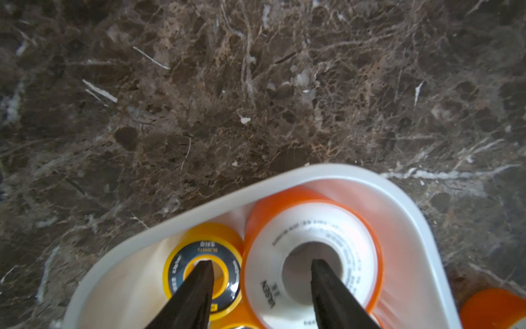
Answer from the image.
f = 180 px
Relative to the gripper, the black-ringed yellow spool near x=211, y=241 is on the left.
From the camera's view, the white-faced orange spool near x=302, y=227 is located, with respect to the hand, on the right.
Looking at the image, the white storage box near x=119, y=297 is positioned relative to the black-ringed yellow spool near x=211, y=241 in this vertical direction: down.
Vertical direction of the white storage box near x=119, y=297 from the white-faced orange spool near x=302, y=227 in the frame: down
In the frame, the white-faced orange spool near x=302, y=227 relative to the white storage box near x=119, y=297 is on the right.
